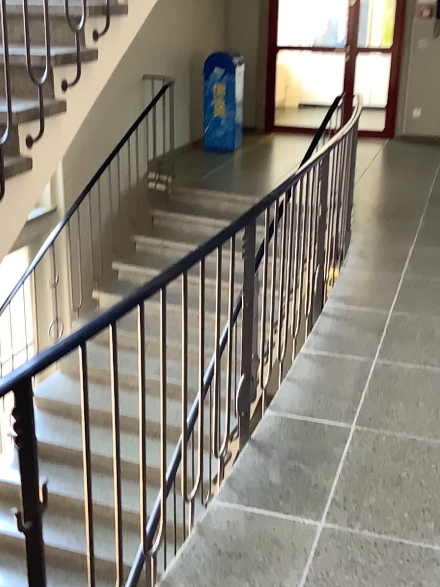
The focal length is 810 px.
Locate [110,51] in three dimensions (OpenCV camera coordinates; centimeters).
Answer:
(-44, -98, 324)

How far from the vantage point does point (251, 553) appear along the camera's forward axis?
2.51 m

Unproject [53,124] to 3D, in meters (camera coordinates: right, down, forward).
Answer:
(-0.60, -0.62, 2.92)

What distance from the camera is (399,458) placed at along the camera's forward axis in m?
3.04

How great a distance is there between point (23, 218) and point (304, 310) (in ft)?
4.91

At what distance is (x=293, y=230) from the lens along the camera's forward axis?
3.46 meters

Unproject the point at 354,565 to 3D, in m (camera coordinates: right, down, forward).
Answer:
(0.40, 0.82, 2.46)

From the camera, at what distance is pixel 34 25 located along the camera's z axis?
305 cm

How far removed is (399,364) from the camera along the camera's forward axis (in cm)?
384

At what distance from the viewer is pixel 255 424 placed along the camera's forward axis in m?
3.27

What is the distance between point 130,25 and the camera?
3.41 metres

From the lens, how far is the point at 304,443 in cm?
314

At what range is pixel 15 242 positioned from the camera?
2.71 m
